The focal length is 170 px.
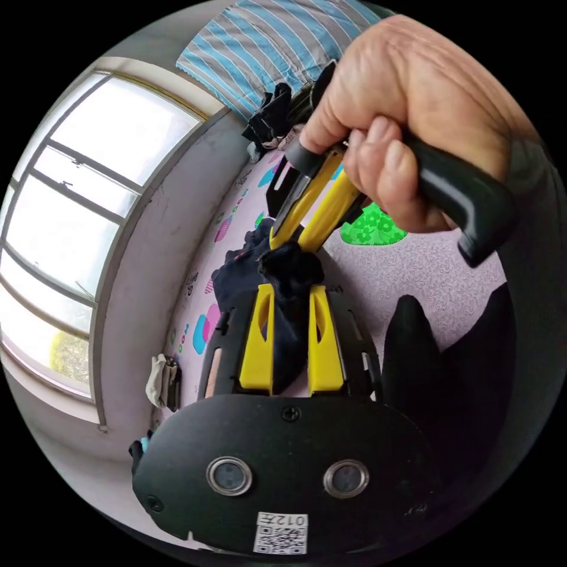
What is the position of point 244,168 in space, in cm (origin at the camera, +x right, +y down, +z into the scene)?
(-32.3, -95.1, 109.9)

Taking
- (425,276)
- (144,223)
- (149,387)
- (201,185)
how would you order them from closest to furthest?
(425,276)
(149,387)
(144,223)
(201,185)

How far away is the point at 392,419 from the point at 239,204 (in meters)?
0.948

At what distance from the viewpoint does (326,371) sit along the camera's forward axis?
67 millimetres

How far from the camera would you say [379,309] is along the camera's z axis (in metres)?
0.231

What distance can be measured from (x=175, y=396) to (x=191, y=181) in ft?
4.154

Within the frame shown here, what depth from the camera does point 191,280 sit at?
0.891 meters

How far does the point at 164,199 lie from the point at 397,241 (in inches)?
48.12

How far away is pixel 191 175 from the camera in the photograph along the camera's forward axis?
87.7 centimetres

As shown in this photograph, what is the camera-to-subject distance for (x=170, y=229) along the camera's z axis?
88.8cm

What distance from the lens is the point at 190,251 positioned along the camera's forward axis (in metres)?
1.014

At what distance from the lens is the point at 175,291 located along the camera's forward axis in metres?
0.987

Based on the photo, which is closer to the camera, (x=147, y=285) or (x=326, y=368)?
(x=326, y=368)

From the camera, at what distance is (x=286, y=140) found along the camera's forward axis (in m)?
0.613

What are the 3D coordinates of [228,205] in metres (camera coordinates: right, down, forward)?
(-0.359, -0.514, 0.936)

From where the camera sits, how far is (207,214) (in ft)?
3.391

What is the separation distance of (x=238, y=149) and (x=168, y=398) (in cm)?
170.9

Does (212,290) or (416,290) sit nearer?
(416,290)

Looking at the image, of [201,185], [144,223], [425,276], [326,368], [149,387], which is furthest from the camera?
[201,185]

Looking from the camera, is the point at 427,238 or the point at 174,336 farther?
the point at 174,336

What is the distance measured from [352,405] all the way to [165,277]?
3.938 ft

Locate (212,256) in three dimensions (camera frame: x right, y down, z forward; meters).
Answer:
(-0.368, -0.160, 0.781)

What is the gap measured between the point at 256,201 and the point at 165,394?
0.955 metres
